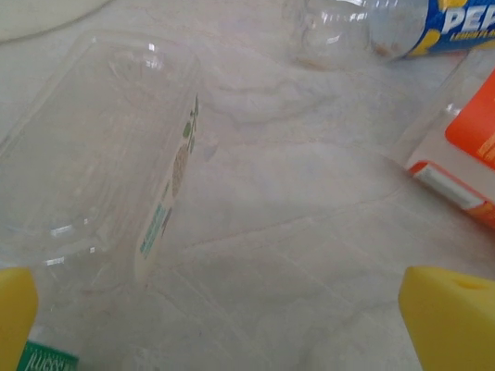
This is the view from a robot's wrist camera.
Q: If the photo is revealed on screen with an upward wipe, which of the orange-labelled bottle at x=479, y=136 or the Pepsi bottle at x=397, y=6 shows up first?
A: the orange-labelled bottle
B: the Pepsi bottle
A: A
Q: Hit the orange-labelled bottle at x=479, y=136 from its left side, as seen in the image: would it move toward the picture's middle?
A: yes
B: no
A: B
Q: Suppose the photo is turned upside down. Does the orange-labelled bottle at x=479, y=136 end up nearer the top than the Pepsi bottle at x=397, y=6?
A: yes
B: no
A: A
Q: Taking min over x of the image's centre point and the Pepsi bottle at x=397, y=6, which would be picked, the object or the centre?
A: the object
B: the centre
A: B
